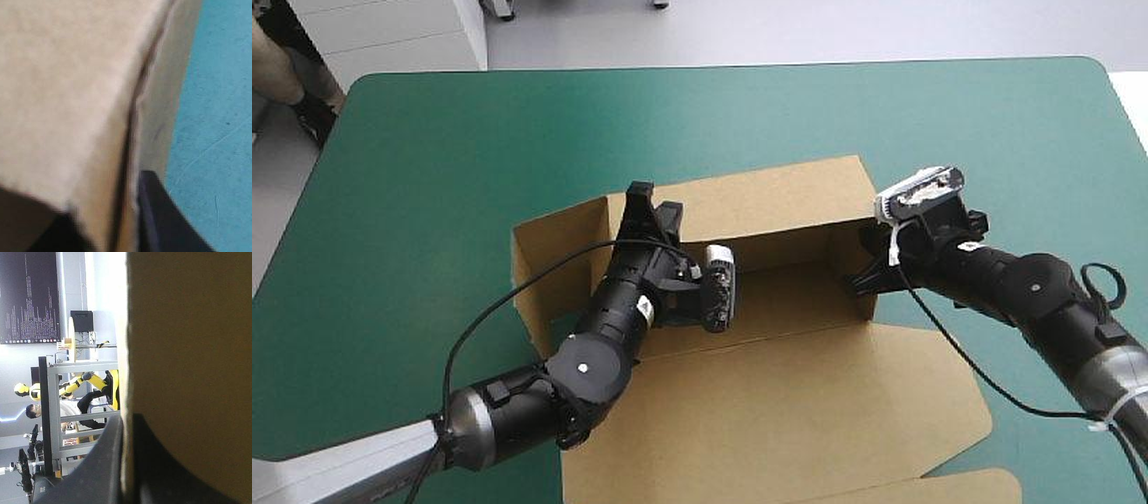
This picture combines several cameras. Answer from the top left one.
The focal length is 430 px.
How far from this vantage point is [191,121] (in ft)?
0.95

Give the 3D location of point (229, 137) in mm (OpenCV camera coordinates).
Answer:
(67, 7, 284)

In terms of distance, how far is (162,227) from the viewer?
0.295 feet

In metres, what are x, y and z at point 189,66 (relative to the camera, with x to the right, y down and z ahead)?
(0.046, -0.044, 0.311)

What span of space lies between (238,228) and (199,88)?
97 millimetres

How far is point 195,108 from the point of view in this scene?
293mm

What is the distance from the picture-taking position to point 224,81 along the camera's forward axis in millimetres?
305

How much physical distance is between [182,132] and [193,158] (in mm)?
19

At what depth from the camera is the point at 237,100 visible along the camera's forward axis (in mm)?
297

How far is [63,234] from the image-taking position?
0.09 meters

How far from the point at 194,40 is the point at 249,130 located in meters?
0.08

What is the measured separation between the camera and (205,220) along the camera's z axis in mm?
258

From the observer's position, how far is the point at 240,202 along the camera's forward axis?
0.865 feet

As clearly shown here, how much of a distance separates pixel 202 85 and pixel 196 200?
0.08m

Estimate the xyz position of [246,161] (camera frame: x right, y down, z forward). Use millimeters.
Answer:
(75, 22, 276)

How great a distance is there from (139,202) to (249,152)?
7.59 inches

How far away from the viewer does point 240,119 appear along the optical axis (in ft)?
0.95
